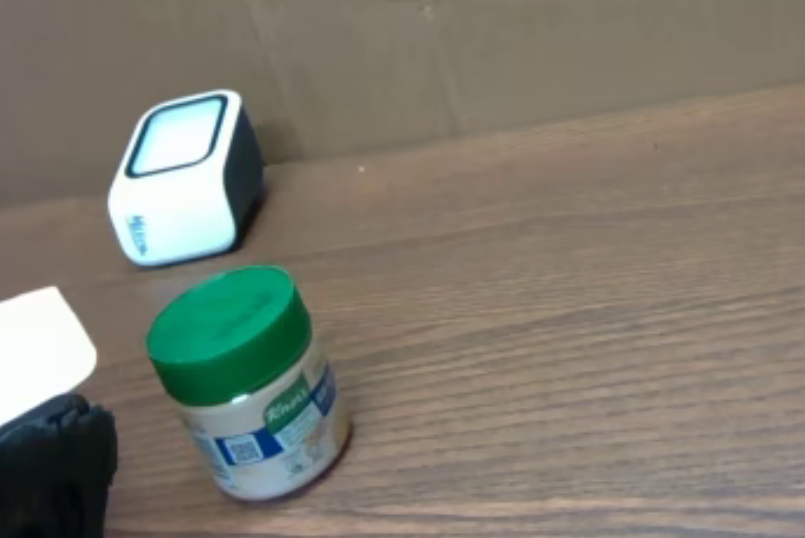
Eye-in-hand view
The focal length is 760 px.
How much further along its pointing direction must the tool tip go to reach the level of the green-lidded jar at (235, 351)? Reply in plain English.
The approach-axis offset between the TCP and the green-lidded jar at (235, 351) is 17.1 centimetres.
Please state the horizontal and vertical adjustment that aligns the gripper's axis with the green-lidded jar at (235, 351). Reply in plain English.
To line the gripper up with the green-lidded jar at (235, 351) in its own frame, it should move 10.7 centimetres left and 12.4 centimetres down.
